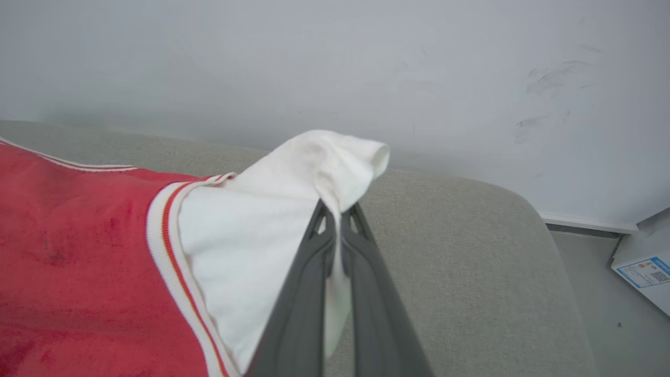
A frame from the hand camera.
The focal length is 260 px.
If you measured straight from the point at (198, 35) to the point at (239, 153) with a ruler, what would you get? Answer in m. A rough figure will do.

0.22 m

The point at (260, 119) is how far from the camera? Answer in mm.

556 mm

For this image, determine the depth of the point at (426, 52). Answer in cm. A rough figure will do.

41 cm

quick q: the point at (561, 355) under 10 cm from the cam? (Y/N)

N

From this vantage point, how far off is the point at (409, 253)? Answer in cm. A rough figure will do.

31 cm

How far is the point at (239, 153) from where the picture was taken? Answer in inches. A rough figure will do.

15 in

